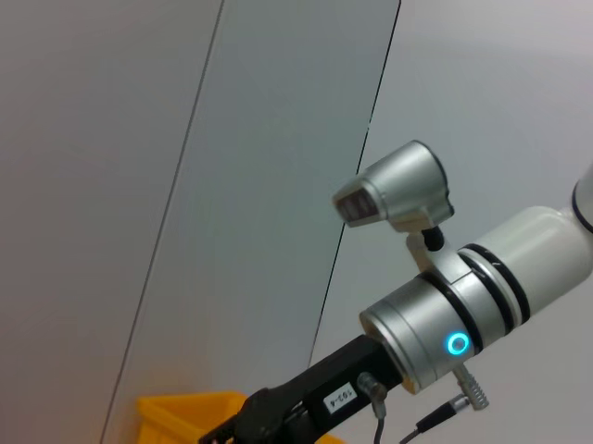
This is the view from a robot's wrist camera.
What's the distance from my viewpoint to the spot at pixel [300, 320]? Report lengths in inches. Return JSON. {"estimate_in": 31.4}
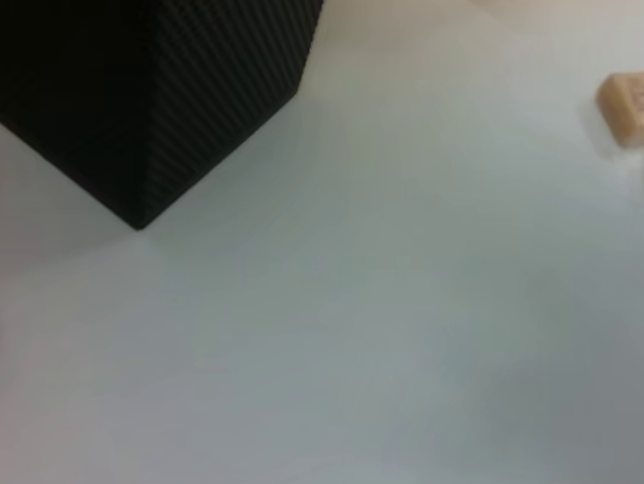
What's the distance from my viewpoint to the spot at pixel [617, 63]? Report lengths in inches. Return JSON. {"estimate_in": 12.4}
